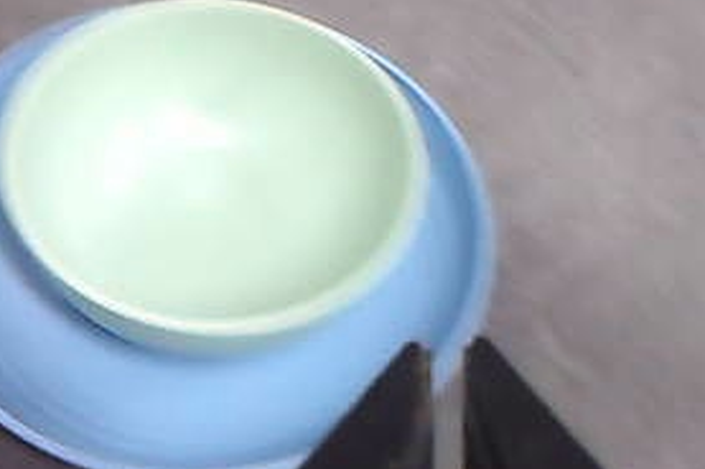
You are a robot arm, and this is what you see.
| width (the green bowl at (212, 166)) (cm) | 13 |
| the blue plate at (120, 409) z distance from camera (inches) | 15 |
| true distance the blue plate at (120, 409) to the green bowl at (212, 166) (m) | 0.10 |
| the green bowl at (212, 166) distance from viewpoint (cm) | 43 |
